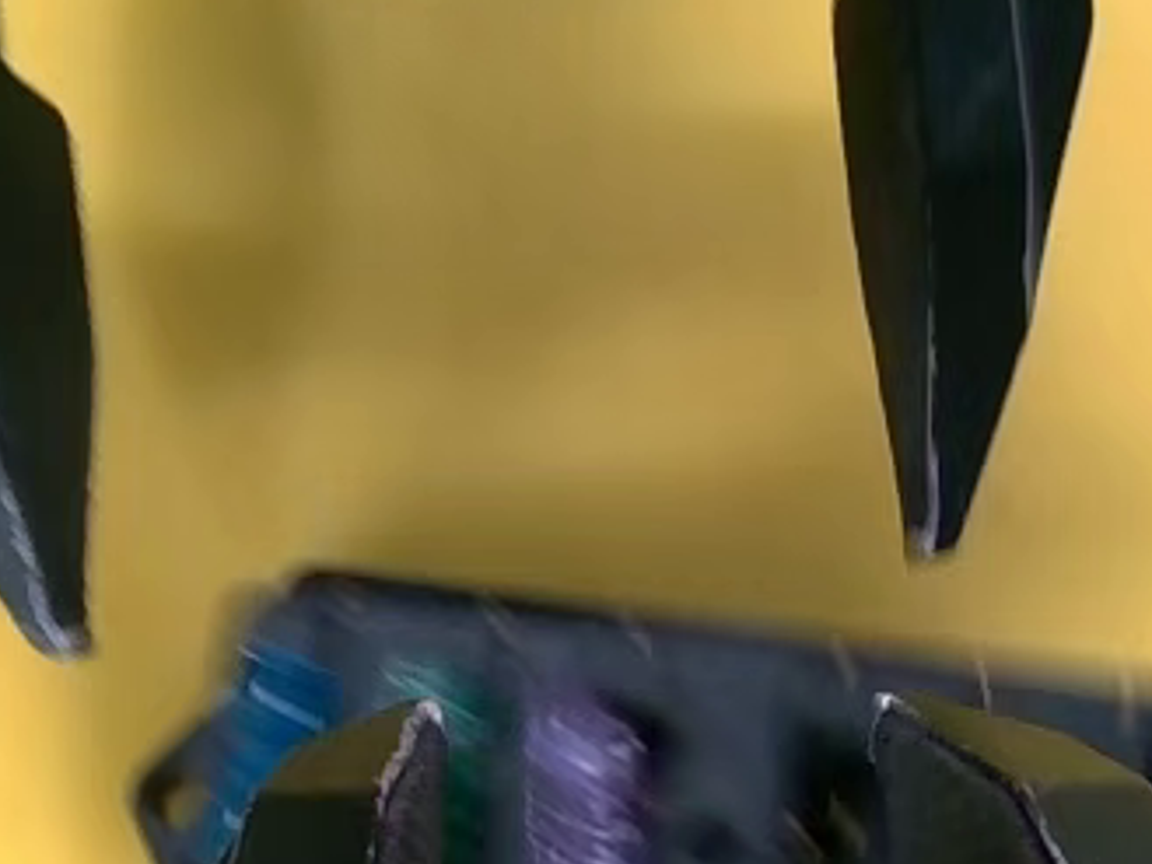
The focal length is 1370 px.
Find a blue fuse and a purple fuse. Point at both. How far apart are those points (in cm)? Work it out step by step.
Blue fuse: at (285, 701), depth: about 12.4 cm
Purple fuse: at (583, 746), depth: about 12.0 cm
Difference in the image plane: about 2.7 cm
Depth difference = 12.4 - 12.0 = 0.4 cm
Straight-line distance = sqrt(difference in the image plane^2 + depth difference^2) = sqrt(2.7^2 + 0.4^2) = 2.7 cm
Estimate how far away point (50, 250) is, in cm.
12.2
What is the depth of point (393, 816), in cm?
7.8
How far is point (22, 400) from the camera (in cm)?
11.3
